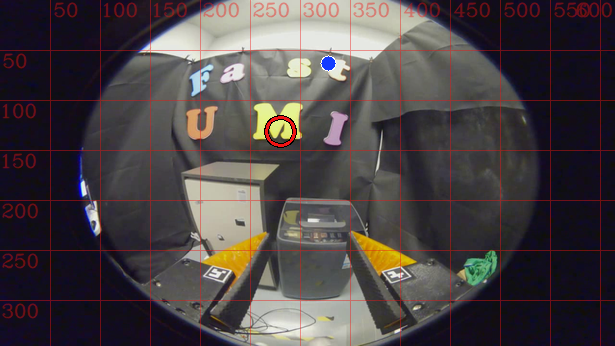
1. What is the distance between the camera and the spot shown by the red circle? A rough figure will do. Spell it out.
Six hundred twelve millimetres
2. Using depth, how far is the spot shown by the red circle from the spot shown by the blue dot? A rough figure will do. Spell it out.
Four hundred fifty-nine millimetres
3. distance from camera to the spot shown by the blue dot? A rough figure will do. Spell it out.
Five hundred thirty-eight millimetres
